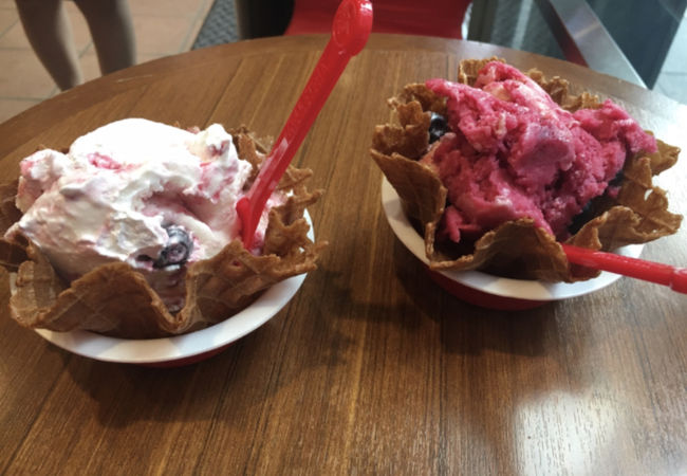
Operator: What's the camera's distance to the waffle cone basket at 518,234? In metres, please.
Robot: ~0.318 m.
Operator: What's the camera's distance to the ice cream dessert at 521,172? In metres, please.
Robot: ~0.331 m.
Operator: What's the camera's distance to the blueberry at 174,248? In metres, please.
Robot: ~0.304 m.
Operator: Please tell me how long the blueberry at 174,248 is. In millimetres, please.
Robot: ~17 mm.
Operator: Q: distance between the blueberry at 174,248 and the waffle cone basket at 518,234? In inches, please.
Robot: ~5.6 in.
